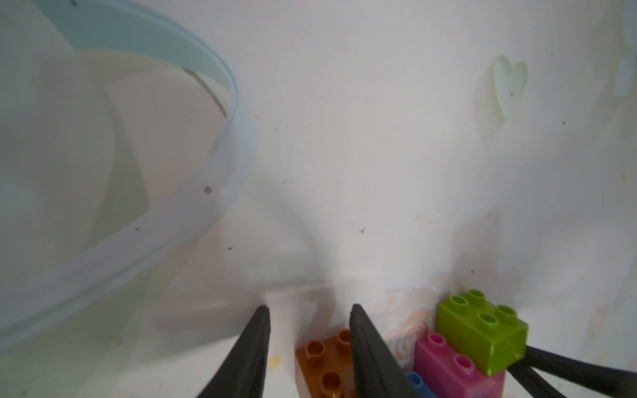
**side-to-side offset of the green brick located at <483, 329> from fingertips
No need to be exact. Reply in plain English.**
0.10 metres right or so.

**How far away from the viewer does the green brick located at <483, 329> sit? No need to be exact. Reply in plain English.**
Roughly 0.13 metres from the viewpoint.

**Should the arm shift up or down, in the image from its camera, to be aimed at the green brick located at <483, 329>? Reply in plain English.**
Shift down, then it points at the green brick located at <483, 329>.

